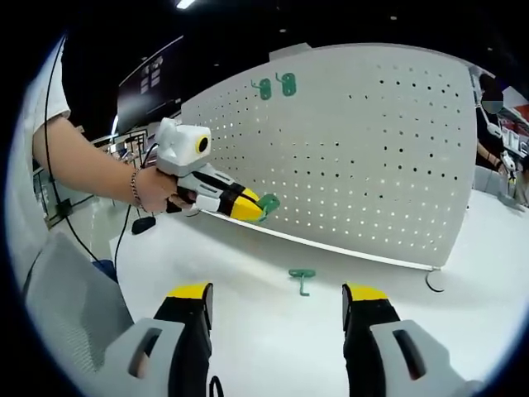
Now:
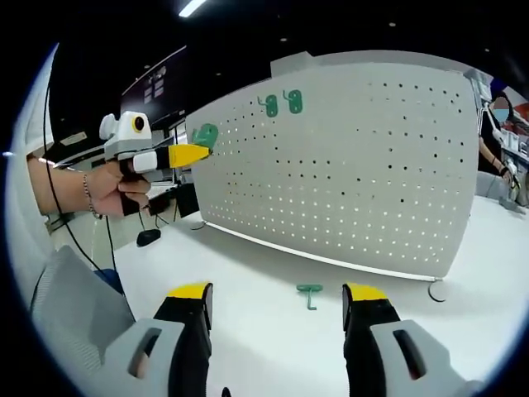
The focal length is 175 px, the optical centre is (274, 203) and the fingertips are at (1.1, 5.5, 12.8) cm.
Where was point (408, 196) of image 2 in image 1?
[404, 180]
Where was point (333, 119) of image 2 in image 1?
[327, 101]
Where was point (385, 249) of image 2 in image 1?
[381, 234]
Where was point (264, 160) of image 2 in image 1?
[257, 143]
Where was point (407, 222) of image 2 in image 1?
[404, 206]
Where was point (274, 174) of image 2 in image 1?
[267, 156]
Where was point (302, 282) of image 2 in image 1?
[295, 267]
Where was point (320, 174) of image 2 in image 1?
[313, 156]
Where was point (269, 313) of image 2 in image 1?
[260, 298]
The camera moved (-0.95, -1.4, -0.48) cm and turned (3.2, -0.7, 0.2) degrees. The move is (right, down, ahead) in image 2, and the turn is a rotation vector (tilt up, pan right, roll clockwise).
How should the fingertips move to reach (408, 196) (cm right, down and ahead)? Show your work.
Same point in image 1: (404, 180)
Lens distortion: too large to triangulate
Estimated depth ≈ 21.6 cm
Right of the camera ≈ 21.1 cm
Down from the camera ≈ -1.1 cm
From the fingertips = (right, down, depth) − fingertips = (21.1, -1.1, 21.6) − (1.1, 5.5, 12.8) = (20.0, -6.6, 8.8) cm
Between the fingers? no
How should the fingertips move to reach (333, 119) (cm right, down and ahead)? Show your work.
Same point in image 1: (327, 101)
Lens distortion: too large to triangulate
Estimated depth ≈ 24.8 cm
Right of the camera ≈ 9.5 cm
Down from the camera ≈ -13.5 cm
From the fingertips = (right, down, depth) − fingertips = (9.5, -13.5, 24.8) − (1.1, 5.5, 12.8) = (8.4, -19.0, 12.0) cm
Between the fingers? no
